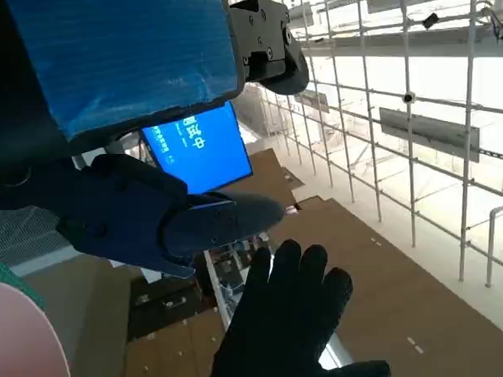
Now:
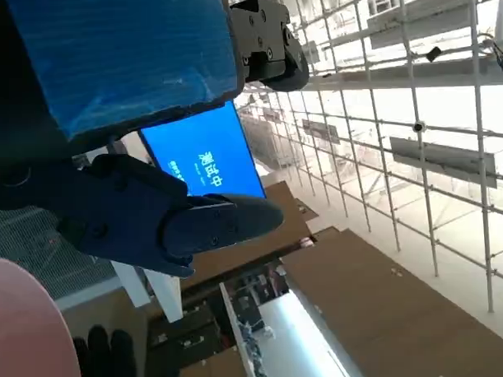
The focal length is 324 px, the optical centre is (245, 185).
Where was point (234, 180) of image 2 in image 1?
[216, 142]
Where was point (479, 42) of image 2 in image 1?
[477, 10]
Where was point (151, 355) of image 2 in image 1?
[134, 314]
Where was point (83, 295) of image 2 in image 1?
[61, 255]
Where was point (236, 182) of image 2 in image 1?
[219, 144]
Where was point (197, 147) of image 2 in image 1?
hidden
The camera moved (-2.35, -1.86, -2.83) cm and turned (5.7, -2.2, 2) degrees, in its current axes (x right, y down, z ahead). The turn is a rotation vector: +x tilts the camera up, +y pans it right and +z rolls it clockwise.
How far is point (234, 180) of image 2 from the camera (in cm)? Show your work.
Match in image 1: (216, 142)
Lens distortion: small
Corrected for the turn = (216, 142) rotated by (-5.7, 2.2, -2) degrees = (228, 175)
Parallax in x = 228 - 234 = -6 px, too small to triangulate
Estimated depth ≈ 138.8 cm
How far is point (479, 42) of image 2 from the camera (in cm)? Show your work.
Match in image 1: (477, 10)
Lens distortion: small
Corrected for the turn = (477, 10) rotated by (-5.7, 2.2, -2) degrees = (479, 38)
Parallax in y = 38 - 42 = -4 px, too small to triangulate
Estimated depth ≈ 228.8 cm
